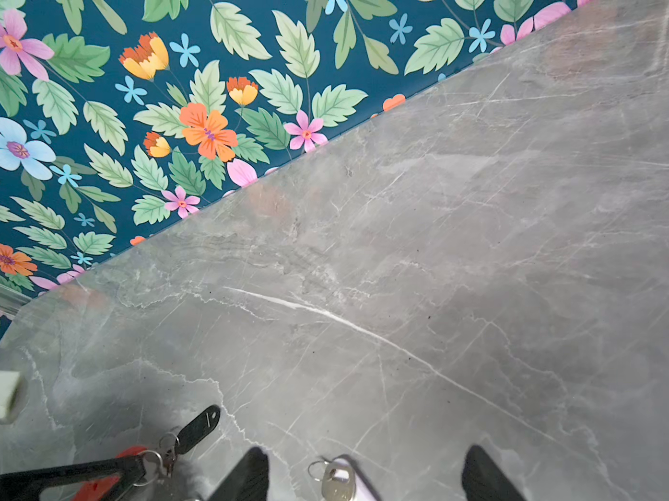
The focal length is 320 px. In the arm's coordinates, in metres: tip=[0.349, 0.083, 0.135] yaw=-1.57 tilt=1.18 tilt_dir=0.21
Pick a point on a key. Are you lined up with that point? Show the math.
Key: at (338, 497)
Spot straight below the gripper: (458, 500)
Error right in the picture ≈ -0.073 m
Error up in the picture ≈ 0.004 m
Picture right, in the arm's axes = (cos(yaw), sin(yaw)) = (cos(-1.57), sin(-1.57)) = (0.001, -1.000)
Picture up, in the arm's axes = (-sin(yaw), cos(yaw)) = (1.000, 0.001)
Move = error right * picture right + error up * picture up = -0.073 * (0.001, -1.000) + 0.004 * (1.000, 0.001) = (0.004, 0.073) m
Goal = tip + move = (0.349, 0.083) + (0.004, 0.073) = (0.353, 0.156) m
Length of the move = sqrt(0.004^2 + 0.073^2) = 0.073 m
Lined up (within 0.02 m)? 0.073 >= 0.02, so no
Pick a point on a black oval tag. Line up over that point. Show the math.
Black oval tag: at (199, 427)
Spot straight below the gripper: (458, 500)
Error right in the picture ≈ -0.215 m
Error up in the picture ≈ 0.059 m
Picture right, in the arm's axes = (cos(yaw), sin(yaw)) = (cos(-1.57), sin(-1.57)) = (0.001, -1.000)
Picture up, in the arm's axes = (-sin(yaw), cos(yaw)) = (1.000, 0.001)
Move = error right * picture right + error up * picture up = -0.215 * (0.001, -1.000) + 0.059 * (1.000, 0.001) = (0.059, 0.215) m
Goal = tip + move = (0.349, 0.083) + (0.059, 0.215) = (0.408, 0.298) m
Length of the move = sqrt(0.059^2 + 0.215^2) = 0.223 m
Lined up before the move (within 0.02 m)? 0.223 >= 0.02, so no
